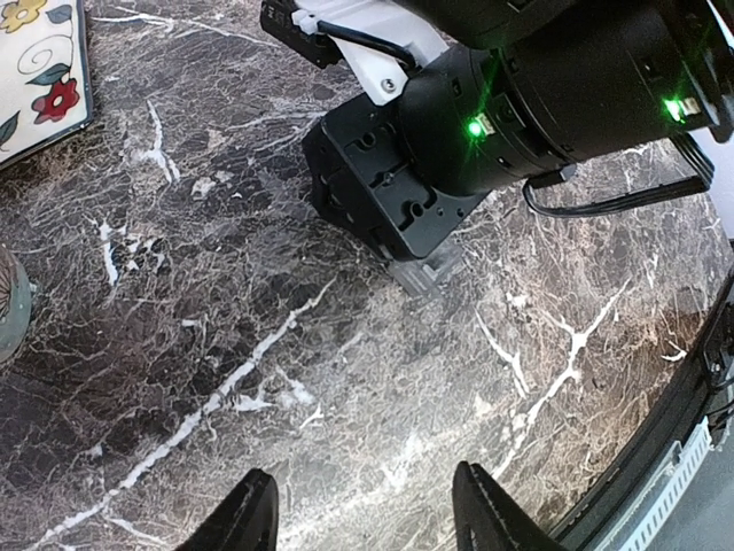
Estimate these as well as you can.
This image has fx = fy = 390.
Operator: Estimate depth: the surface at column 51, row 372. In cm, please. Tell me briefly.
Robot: Close to 17.4 centimeters.
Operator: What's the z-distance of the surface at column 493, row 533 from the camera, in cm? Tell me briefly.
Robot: 6.2 centimeters.
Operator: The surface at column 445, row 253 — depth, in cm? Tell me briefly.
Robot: Maybe 25.7 centimeters.
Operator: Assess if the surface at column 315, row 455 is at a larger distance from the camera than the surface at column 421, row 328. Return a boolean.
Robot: false
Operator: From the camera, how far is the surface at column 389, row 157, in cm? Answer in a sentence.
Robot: It's 14.7 centimeters away.
